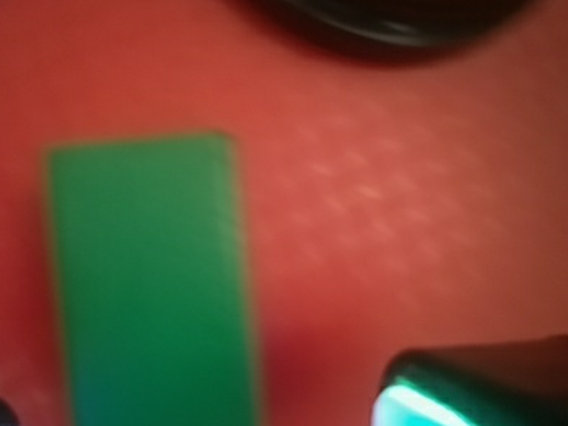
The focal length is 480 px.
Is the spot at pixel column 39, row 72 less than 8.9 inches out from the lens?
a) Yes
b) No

a) Yes

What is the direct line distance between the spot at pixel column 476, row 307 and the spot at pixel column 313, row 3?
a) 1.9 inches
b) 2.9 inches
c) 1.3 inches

b) 2.9 inches

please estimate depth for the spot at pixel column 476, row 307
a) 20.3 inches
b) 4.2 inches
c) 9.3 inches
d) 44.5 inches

b) 4.2 inches

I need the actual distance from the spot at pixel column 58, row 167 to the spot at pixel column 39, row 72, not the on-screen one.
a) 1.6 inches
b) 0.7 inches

a) 1.6 inches

